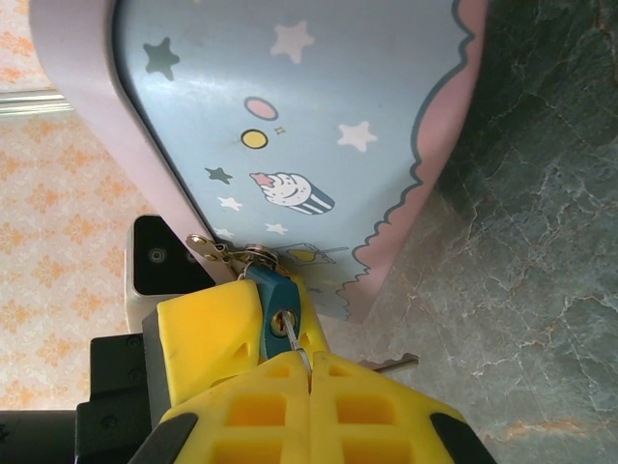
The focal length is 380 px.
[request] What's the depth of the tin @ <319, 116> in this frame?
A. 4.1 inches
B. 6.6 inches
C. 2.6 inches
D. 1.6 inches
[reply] C
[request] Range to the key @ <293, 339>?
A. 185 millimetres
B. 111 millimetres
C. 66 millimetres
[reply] B
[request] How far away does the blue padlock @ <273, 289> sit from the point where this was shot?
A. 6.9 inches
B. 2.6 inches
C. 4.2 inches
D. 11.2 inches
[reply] C
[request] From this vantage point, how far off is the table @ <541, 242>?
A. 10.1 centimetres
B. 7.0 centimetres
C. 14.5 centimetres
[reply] C
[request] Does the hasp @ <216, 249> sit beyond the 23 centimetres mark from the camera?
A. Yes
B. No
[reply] B
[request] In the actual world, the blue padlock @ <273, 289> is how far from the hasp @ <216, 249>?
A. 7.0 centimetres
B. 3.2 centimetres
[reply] B
